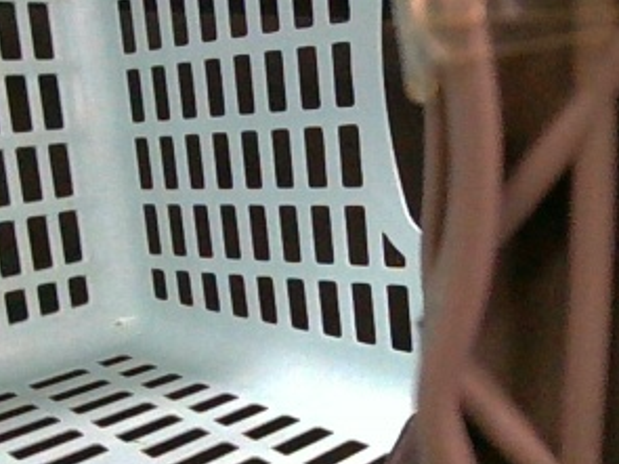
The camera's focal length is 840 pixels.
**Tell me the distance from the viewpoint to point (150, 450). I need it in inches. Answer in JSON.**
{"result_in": 11.2}

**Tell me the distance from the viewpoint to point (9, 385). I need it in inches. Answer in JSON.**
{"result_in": 13.2}

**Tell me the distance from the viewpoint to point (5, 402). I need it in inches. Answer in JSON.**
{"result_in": 12.8}

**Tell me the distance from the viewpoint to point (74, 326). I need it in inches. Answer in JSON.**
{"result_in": 14.1}

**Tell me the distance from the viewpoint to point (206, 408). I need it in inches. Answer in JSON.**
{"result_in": 12.3}

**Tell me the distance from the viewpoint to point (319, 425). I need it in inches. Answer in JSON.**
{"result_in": 11.6}

